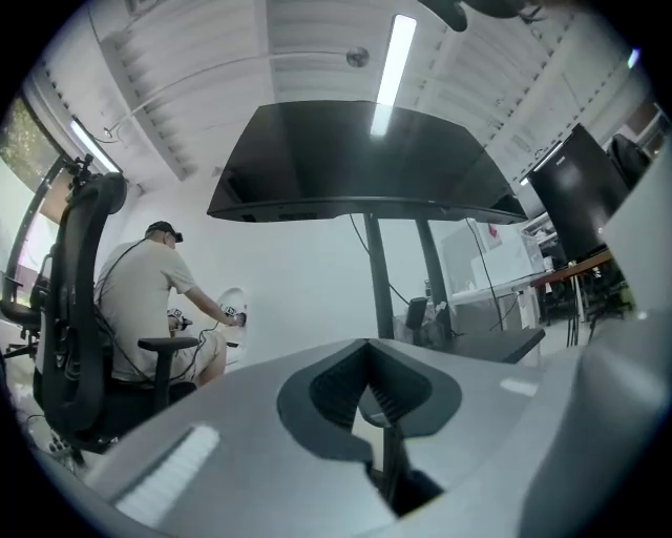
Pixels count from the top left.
Prompt: Let me know the depth of the surface at x=361, y=343. Report lengths in millimeters. Just the number.
Response: 95

Prompt: Quick one: depth of the surface at x=309, y=386 in millimeters? Just the number.
Response: 54

Prompt: Need depth of the surface at x=289, y=390 from the camera. Report lengths in millimeters. Just the number.
Response: 51

Prompt: How far into the scene is the surface at x=400, y=381, counting from the camera in millimeters? Just the number.
Response: 67

Prompt: So how far away from us is the surface at x=298, y=386 in this picture in millimeters? Just the number.
Response: 53

Prompt: So how far away from us is the surface at x=341, y=373 in this picture in millimeters? Just the number.
Response: 73

Prompt: Say how far the surface at x=400, y=381 is from the surface at x=309, y=386. Report lengths in millimeters. Just the number.
Response: 47

